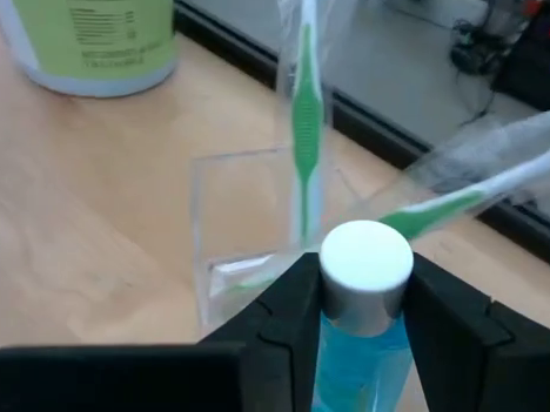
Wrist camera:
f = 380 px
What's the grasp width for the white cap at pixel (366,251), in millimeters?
19mm
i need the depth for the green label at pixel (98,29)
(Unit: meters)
0.221m
